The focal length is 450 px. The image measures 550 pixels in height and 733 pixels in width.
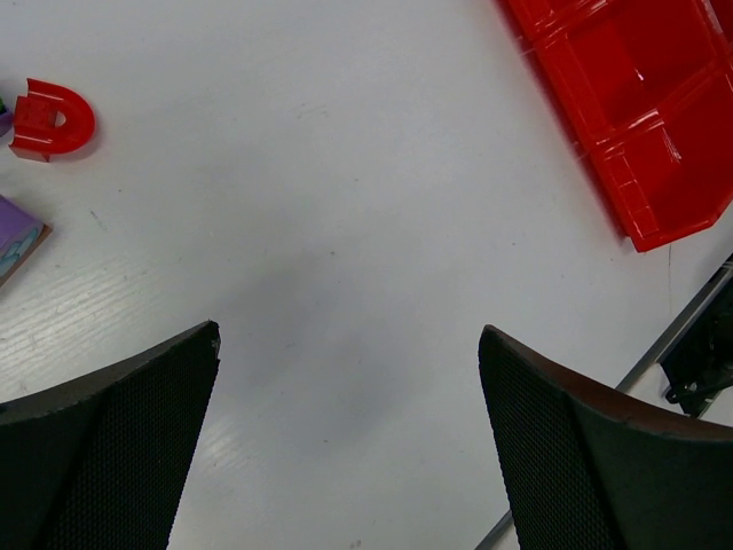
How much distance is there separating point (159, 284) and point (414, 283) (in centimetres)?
19.5

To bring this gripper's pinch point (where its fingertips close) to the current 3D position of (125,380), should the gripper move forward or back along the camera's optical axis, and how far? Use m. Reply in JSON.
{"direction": "back", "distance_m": 0.056}

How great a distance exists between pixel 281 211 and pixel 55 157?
0.479 feet

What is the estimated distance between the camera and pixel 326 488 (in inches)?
13.13

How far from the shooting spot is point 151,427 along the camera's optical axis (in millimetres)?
103

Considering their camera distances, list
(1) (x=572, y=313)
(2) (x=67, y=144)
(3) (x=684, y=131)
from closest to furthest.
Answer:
(2) (x=67, y=144)
(1) (x=572, y=313)
(3) (x=684, y=131)

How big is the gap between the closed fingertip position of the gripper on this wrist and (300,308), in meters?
0.191

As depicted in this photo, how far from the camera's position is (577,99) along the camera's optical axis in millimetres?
430

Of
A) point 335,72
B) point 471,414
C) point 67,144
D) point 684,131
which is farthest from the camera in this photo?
point 684,131

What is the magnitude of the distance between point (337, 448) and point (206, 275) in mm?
161

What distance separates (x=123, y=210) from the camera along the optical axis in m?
0.292

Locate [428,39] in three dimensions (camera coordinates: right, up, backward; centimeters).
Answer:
(5.8, 21.7, -40.6)

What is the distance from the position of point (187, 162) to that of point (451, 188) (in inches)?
8.73

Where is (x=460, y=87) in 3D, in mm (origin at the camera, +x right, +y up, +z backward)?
(90, 178, -416)

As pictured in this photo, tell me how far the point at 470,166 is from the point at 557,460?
35.8cm

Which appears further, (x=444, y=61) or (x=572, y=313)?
(x=572, y=313)

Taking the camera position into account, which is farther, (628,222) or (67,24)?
(628,222)

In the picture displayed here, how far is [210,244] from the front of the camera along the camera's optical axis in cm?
31.3

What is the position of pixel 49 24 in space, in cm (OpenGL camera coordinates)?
(-20.1, 16.1, -28.3)

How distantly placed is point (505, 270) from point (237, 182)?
0.826 ft

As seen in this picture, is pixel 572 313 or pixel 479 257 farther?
pixel 572 313

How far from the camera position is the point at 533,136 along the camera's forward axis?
450 millimetres

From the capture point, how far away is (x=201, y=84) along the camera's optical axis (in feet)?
1.046

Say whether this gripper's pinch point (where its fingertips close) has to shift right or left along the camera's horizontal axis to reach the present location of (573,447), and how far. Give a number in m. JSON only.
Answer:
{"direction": "right", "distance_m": 0.044}

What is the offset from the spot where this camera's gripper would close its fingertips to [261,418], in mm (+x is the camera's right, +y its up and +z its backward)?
(-68, -82, -169)

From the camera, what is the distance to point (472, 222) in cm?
40.9

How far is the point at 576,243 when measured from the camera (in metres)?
0.463
